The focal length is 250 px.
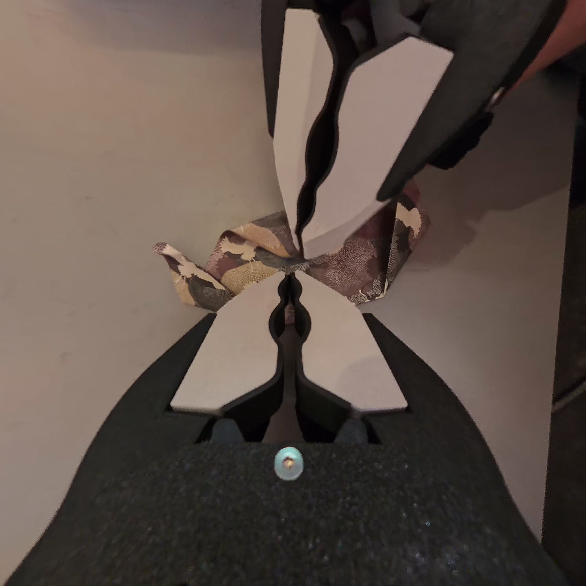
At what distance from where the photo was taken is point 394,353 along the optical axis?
0.079 meters

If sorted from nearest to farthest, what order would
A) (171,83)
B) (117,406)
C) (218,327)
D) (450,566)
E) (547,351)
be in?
(450,566) → (117,406) → (218,327) → (547,351) → (171,83)

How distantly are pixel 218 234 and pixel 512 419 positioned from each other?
19.5 centimetres

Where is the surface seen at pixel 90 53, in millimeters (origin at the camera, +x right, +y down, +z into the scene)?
(-138, -164, 168)

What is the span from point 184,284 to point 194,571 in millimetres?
124

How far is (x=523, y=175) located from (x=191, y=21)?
0.771ft

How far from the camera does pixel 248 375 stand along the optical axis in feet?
0.233

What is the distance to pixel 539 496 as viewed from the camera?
128 mm

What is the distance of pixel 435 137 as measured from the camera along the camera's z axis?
70mm

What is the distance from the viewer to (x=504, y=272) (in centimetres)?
14.0

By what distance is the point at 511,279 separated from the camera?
5.49 inches

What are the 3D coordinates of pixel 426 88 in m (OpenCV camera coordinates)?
(0.036, -0.056, 0.067)

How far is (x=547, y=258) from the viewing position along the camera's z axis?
5.48 inches

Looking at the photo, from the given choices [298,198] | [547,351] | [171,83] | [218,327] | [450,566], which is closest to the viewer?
[450,566]

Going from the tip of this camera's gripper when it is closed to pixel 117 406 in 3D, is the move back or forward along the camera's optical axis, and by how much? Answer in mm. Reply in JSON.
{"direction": "back", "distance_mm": 80}

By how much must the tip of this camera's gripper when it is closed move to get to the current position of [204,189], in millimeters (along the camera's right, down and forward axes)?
(-55, -55, 12)

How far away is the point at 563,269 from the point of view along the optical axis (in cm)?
14.6

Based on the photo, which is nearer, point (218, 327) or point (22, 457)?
point (218, 327)

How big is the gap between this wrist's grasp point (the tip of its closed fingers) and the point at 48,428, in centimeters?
16.9

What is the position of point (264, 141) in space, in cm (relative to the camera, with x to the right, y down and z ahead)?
(-1.8, -9.6, 15.6)

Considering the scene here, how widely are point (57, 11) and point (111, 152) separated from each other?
0.380 feet

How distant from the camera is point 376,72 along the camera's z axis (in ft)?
0.240

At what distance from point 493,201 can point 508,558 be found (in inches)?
6.50

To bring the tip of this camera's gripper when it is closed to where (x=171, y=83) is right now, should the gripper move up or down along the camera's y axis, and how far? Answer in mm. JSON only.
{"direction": "up", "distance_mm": 129}

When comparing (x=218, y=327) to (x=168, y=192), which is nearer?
(x=218, y=327)

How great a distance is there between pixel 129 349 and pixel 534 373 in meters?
0.230

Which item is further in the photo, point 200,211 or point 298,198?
point 200,211
